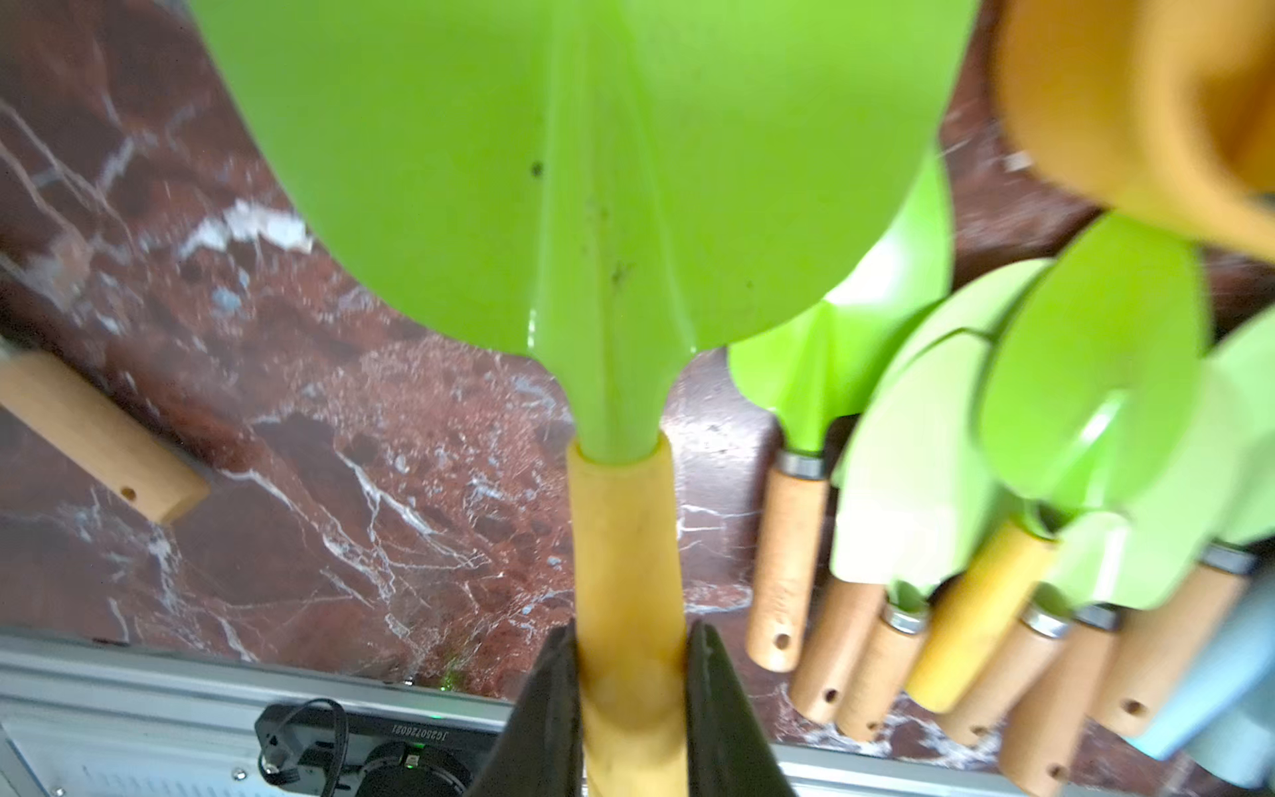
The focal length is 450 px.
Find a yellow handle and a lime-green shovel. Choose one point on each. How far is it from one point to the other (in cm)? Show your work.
Yellow handle: pixel (635, 695), depth ~ 7.3 cm
Lime-green shovel: pixel (807, 369), depth ~ 17.3 cm
Difference across the image ~ 8.7 cm
Depth difference = 17.3 - 7.3 = 10.0 cm
Distance = sqrt(difference across the image**2 + depth difference**2) = sqrt(8.7**2 + 10.0**2) = 13.3 cm
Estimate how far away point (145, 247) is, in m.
0.174
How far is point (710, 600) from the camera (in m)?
0.225
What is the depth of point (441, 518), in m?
0.215
